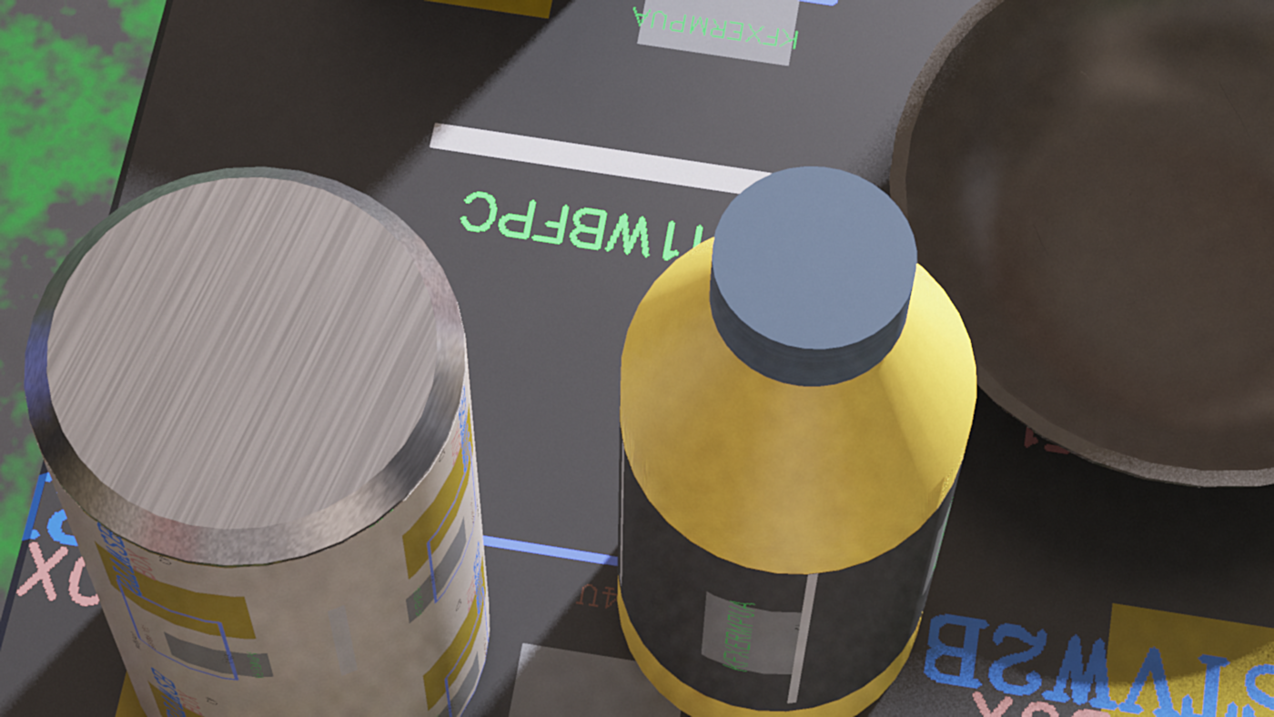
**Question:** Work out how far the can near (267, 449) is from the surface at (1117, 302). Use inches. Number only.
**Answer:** 8.1

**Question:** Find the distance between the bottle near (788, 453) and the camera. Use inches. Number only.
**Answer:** 18.9

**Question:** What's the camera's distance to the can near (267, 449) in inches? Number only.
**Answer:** 18.3

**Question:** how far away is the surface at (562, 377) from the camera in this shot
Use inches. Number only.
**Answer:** 23.9

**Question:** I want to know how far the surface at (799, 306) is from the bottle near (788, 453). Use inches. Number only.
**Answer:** 1.2

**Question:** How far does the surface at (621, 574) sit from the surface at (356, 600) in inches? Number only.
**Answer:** 3.3

